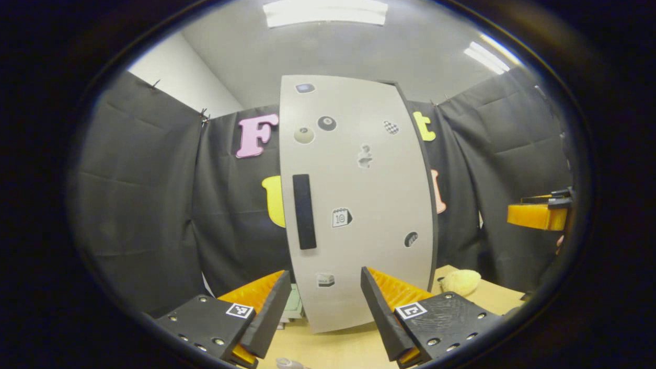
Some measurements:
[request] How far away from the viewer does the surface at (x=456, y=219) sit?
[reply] About 0.788 m
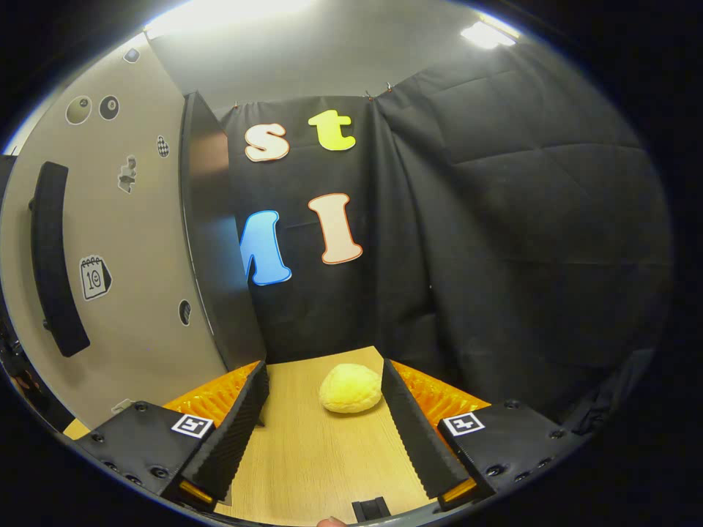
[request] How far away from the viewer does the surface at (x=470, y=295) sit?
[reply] About 0.706 m
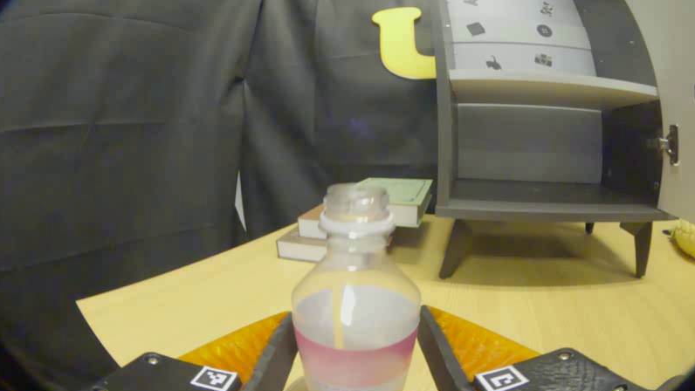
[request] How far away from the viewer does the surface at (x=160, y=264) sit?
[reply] About 0.731 m
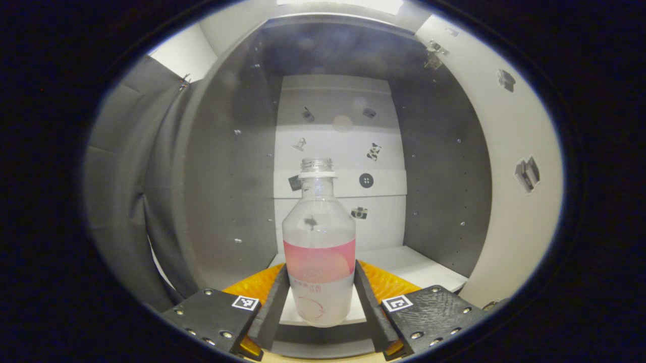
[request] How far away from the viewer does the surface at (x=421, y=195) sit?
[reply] About 0.335 m
